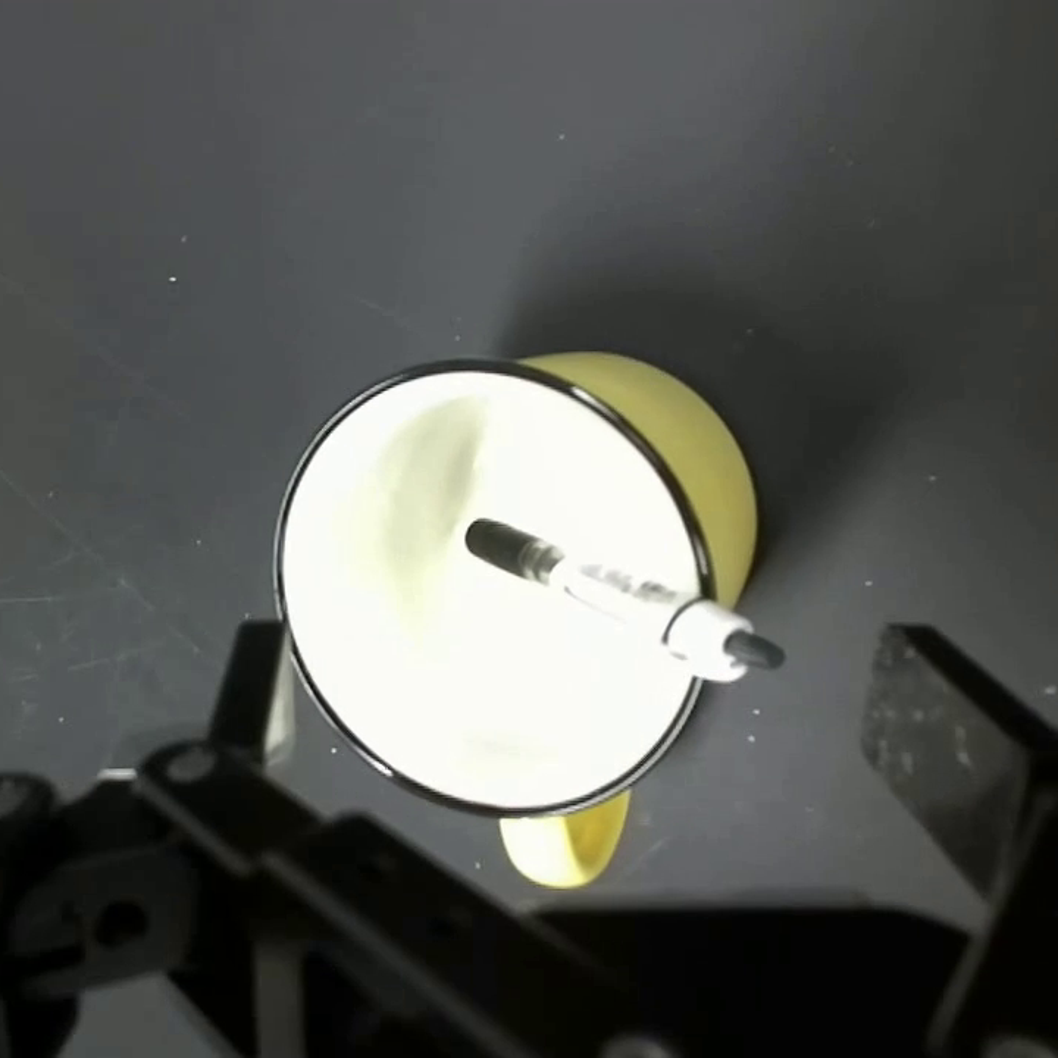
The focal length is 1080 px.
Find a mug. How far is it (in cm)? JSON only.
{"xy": [487, 688], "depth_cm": 25.6}
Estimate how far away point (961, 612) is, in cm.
26.7
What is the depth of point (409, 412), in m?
0.233
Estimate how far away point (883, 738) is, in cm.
15.6
